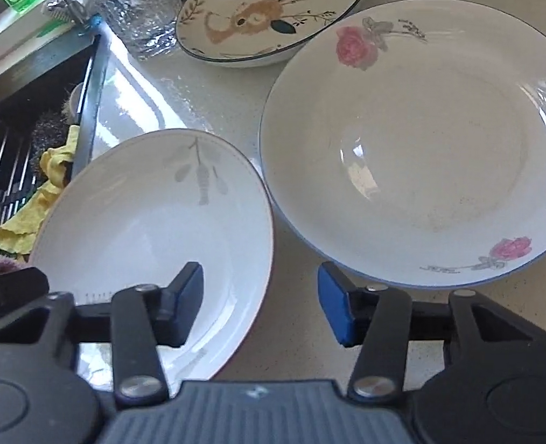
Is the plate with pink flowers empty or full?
The plate with pink flowers is empty.
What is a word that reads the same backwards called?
A palindrome
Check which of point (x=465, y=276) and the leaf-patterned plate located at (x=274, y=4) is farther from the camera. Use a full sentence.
Of point (x=465, y=276) and the leaf-patterned plate located at (x=274, y=4), the one sitting further away is the leaf-patterned plate located at (x=274, y=4).
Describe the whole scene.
A light-coloured counter holds a large plate with pink flowers, a white dish with a faint leafy design, and a partly visible dish with a brown pattern. On the left are a yellow cloth and a dark rack-like area with a shiny metal edge. Black gripper parts stretch across the bottom of the view.
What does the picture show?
It shows several pale, decorated dishes on a light counter, with black gripper parts in the foreground.
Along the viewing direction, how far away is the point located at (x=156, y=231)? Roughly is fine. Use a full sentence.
In this image, the depth of the point located at (x=156, y=231) is roughly 26cm.
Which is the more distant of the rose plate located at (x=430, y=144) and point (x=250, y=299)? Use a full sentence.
Of the rose plate located at (x=430, y=144) and point (x=250, y=299), the more remote from the camera is the rose plate located at (x=430, y=144).
